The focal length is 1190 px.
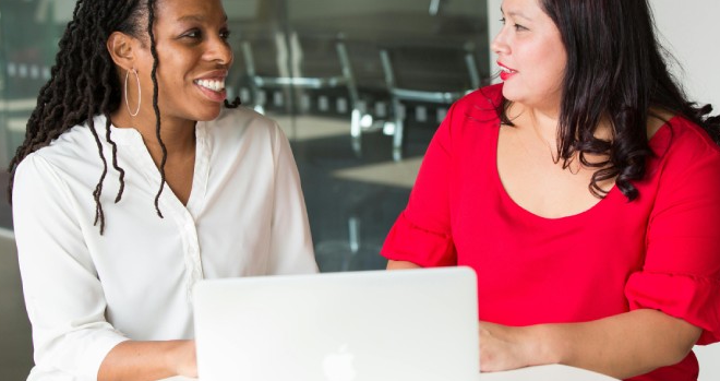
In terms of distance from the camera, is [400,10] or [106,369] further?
[400,10]

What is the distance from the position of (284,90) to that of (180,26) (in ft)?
9.60

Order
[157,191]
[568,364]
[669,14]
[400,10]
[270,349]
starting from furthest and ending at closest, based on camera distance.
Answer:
1. [400,10]
2. [669,14]
3. [157,191]
4. [568,364]
5. [270,349]

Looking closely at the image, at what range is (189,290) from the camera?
231 cm

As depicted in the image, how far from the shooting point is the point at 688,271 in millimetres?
2025

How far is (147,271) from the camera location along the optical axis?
2279mm

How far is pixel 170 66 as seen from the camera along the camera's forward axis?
7.63 ft

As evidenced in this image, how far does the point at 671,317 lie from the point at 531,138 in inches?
18.2

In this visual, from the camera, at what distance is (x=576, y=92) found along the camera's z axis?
2173 mm

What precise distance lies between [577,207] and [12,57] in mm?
4099

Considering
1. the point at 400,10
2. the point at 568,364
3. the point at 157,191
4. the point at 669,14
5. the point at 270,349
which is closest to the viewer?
the point at 270,349

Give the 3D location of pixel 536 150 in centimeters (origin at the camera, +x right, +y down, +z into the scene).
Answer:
(34, -8, 227)

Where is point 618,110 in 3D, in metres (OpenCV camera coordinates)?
(0.48, -0.15, 2.18)

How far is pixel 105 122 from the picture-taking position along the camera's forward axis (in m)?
2.35

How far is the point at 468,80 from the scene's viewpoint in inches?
202

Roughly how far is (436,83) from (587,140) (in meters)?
3.03

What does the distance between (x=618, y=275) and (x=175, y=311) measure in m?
0.85

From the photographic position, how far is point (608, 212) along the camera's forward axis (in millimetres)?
2117

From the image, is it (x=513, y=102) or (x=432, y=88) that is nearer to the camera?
(x=513, y=102)

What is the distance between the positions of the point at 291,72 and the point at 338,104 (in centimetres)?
25

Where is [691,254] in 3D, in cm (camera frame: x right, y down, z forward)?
(56, 11, 202)

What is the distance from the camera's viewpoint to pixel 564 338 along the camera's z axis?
75.7 inches

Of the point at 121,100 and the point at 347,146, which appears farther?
the point at 347,146
